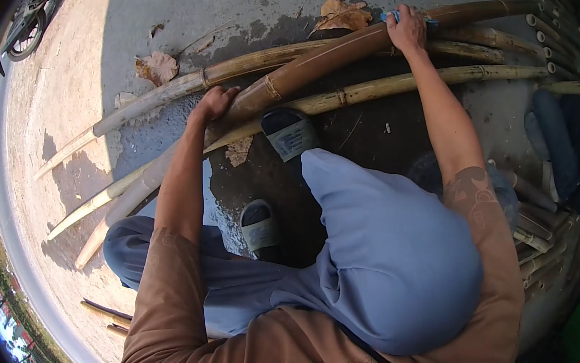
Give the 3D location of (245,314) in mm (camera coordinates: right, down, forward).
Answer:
(-91, 257, 370)

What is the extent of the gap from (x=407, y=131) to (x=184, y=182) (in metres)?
0.63

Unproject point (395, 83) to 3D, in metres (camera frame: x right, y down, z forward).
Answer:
(0.297, -0.285, 0.538)

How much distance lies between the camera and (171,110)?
2.071 ft

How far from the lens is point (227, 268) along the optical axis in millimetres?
447

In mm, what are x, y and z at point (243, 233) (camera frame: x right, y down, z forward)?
(-143, 159, 660)

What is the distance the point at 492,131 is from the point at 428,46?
488 mm

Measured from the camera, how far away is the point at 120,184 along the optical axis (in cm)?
64.9

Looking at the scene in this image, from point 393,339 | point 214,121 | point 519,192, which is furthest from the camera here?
point 519,192

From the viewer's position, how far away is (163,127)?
0.64m

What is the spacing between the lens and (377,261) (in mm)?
137

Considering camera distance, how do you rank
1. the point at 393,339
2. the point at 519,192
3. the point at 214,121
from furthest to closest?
the point at 519,192
the point at 214,121
the point at 393,339

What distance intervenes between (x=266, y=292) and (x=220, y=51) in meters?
0.68

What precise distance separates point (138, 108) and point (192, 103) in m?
0.20

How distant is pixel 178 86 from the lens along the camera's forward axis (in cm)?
55.2

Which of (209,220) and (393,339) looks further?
(209,220)

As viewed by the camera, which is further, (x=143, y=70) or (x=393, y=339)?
(x=143, y=70)

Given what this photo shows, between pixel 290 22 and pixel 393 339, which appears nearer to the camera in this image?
pixel 393 339

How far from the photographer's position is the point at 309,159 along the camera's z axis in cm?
33.6

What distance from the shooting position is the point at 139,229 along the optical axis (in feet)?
1.07

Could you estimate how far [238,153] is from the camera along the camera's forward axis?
2.120 feet

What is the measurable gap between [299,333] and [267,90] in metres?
0.48

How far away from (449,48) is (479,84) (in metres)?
0.23
